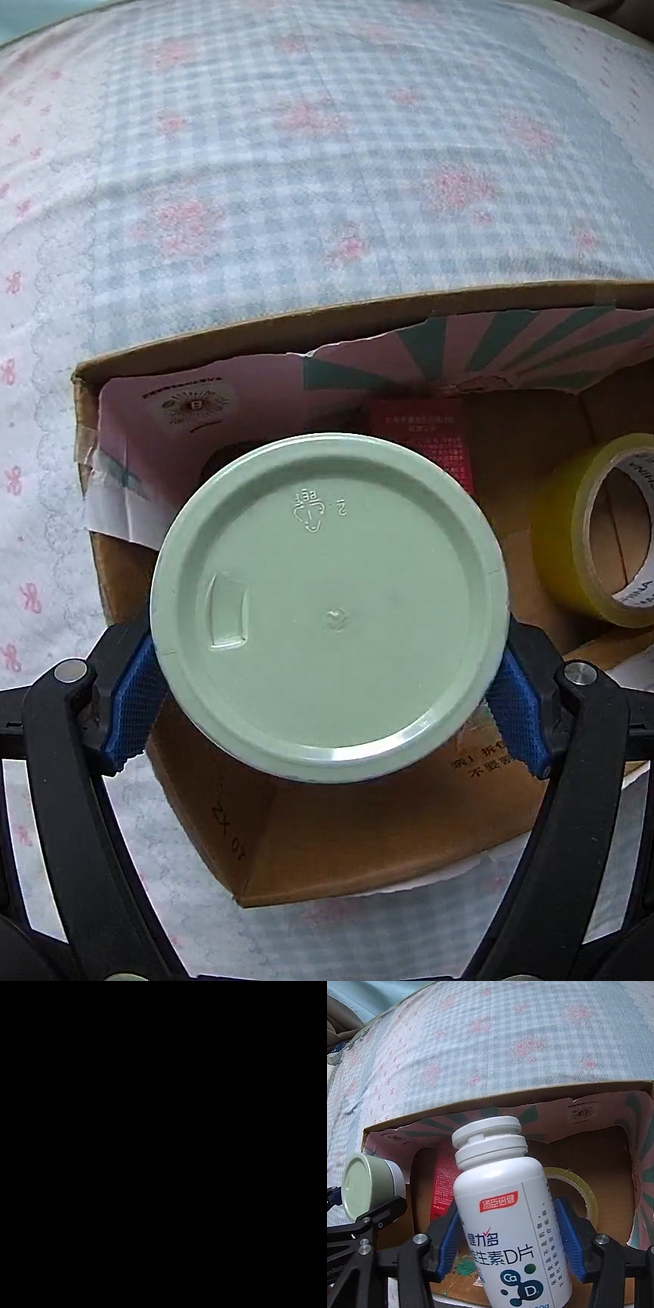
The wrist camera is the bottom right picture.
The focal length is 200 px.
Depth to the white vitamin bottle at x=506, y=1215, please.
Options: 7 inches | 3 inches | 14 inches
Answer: 3 inches
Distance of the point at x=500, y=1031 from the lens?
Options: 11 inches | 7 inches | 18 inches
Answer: 11 inches
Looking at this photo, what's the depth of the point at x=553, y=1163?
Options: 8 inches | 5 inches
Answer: 8 inches
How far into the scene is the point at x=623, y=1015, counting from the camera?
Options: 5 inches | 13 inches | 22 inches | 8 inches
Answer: 8 inches
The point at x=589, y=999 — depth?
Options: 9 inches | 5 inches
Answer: 9 inches
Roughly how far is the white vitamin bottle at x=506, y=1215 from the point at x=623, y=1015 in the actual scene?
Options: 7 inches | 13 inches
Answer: 13 inches
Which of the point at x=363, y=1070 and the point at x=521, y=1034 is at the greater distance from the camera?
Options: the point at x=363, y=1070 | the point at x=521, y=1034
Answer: the point at x=363, y=1070
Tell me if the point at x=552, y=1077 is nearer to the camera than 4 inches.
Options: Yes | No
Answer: No
